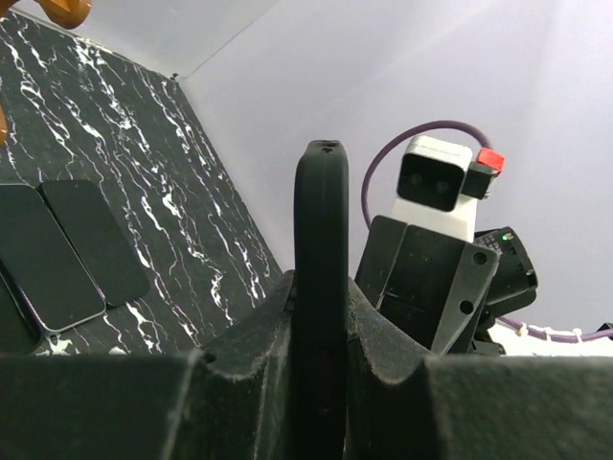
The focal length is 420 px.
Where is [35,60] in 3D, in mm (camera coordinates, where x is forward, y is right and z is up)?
(530, -337, 211)

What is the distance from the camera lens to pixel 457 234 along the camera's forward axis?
0.272 m

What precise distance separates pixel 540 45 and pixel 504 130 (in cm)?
14.8

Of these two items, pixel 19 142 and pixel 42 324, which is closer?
pixel 42 324

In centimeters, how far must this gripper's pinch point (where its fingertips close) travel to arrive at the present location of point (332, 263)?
5.8

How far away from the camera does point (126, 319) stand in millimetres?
438

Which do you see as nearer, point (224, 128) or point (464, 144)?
point (464, 144)

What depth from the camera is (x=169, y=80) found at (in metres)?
0.840

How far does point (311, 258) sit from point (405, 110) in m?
0.731

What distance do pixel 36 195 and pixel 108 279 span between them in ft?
0.349

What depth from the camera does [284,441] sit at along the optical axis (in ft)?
0.271

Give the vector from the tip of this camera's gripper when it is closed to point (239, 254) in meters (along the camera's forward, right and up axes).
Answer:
(0.567, -0.118, -0.023)

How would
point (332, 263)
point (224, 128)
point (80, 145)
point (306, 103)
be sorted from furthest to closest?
point (224, 128) → point (306, 103) → point (80, 145) → point (332, 263)

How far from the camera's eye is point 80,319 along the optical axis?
1.248 ft

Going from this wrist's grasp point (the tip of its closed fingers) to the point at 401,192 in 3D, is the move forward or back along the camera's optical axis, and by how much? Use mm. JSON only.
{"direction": "forward", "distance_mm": 135}

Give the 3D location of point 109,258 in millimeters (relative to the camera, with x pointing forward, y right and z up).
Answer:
(454, -211, -30)

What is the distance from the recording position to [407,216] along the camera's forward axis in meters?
0.284

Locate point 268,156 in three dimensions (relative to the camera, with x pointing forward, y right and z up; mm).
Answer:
(866, -77, 152)

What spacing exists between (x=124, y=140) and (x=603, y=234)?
0.775m

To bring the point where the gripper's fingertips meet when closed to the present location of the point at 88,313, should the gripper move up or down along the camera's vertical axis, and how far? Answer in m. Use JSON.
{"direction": "down", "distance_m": 0.059}

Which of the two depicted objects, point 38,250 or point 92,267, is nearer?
point 38,250

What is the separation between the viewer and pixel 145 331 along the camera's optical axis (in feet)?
1.475

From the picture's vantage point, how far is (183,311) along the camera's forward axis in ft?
1.697

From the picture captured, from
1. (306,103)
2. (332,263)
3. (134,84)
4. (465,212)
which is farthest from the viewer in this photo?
(306,103)

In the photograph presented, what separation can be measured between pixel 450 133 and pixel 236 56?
0.469 metres

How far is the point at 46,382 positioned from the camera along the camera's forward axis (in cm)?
3.3

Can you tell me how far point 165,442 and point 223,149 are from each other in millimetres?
872
